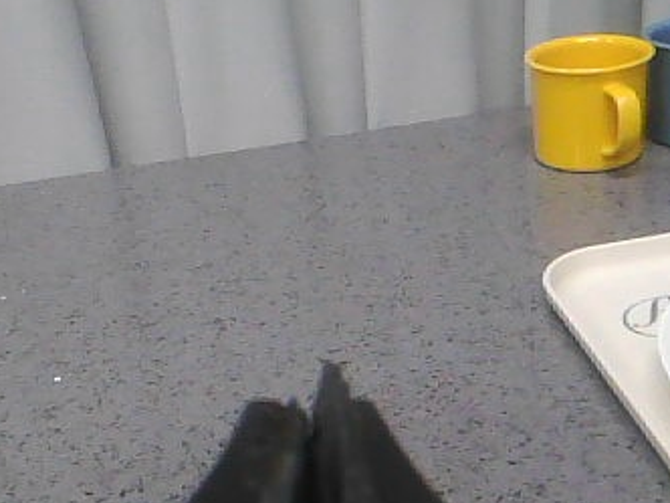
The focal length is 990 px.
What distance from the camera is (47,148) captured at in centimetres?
71.4

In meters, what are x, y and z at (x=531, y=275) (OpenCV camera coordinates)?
(0.102, 0.013, 0.518)

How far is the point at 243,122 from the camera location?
0.733m

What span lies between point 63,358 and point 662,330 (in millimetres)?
281

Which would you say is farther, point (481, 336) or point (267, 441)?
point (481, 336)

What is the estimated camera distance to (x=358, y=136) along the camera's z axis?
739 millimetres

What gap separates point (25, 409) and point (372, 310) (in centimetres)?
17.4

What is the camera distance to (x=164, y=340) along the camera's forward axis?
0.496 meters

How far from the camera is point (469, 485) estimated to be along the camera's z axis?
0.374 m

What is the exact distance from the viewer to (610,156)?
0.622 meters

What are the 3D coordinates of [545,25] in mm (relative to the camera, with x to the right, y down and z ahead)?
(155, -167, 733)

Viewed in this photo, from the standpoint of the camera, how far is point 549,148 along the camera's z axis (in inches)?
25.20

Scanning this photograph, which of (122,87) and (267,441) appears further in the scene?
(122,87)

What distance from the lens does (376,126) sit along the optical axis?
751 mm

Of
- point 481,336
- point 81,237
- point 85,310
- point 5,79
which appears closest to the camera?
point 481,336

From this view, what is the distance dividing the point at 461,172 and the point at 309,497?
0.559m

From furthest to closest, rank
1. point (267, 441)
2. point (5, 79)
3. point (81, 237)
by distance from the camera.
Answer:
point (5, 79), point (81, 237), point (267, 441)

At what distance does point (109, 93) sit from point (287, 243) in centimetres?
22.3

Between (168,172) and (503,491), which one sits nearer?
(503,491)

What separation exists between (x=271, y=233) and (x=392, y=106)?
0.195 metres

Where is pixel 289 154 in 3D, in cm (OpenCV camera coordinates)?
(-3.3, -7.1, 72.4)

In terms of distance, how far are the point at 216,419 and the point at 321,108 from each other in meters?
0.373

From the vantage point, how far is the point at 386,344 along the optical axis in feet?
1.546
